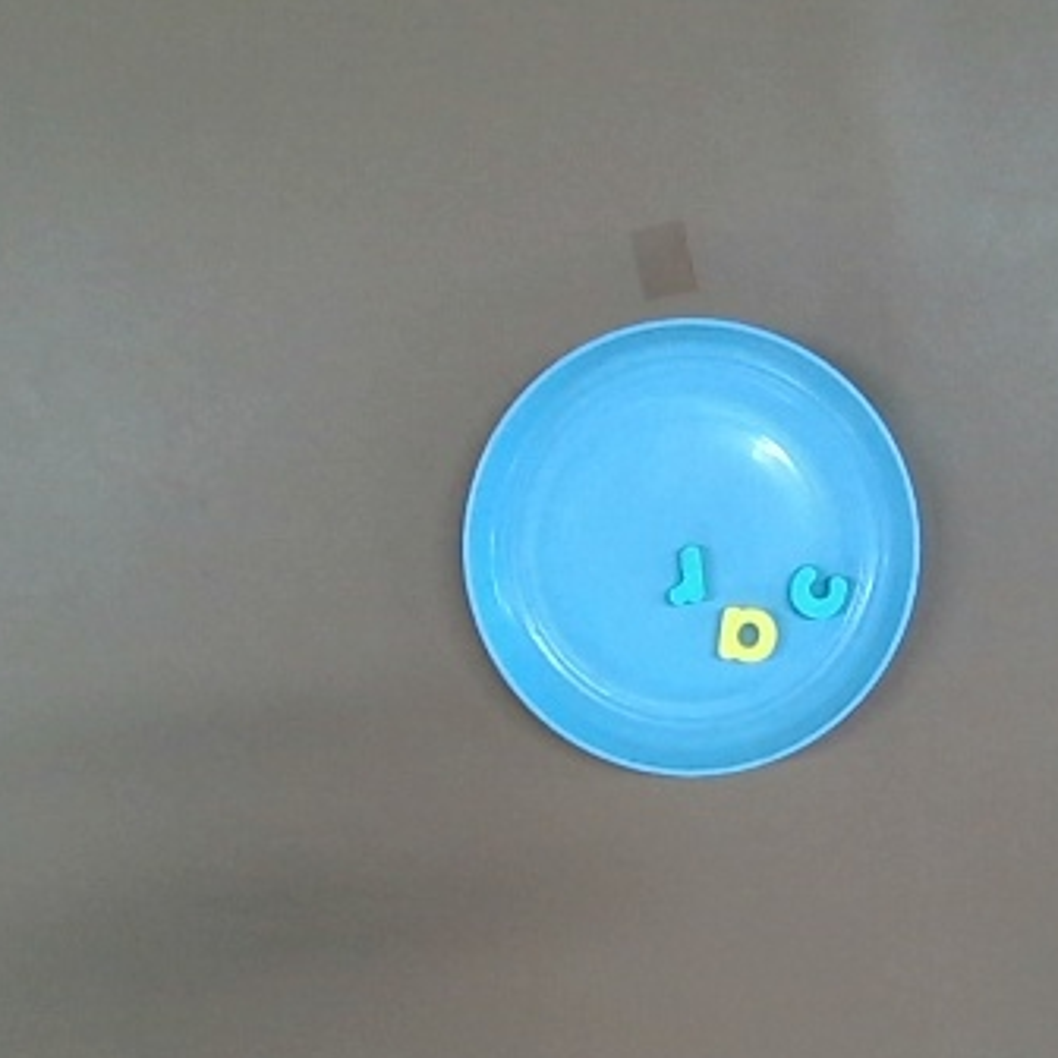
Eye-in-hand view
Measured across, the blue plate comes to 19.6 cm.
